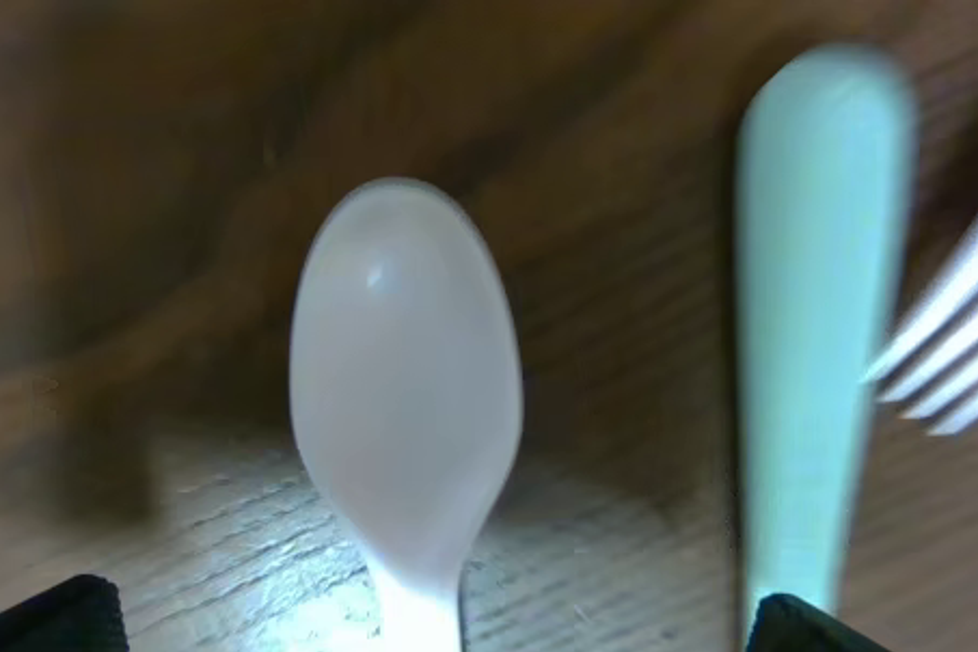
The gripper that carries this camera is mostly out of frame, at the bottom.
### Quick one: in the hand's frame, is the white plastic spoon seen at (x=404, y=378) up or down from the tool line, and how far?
up: 3.0 cm

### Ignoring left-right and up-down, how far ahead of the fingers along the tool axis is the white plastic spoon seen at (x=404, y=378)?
2.1 cm

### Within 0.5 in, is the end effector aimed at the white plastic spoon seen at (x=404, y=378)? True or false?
false

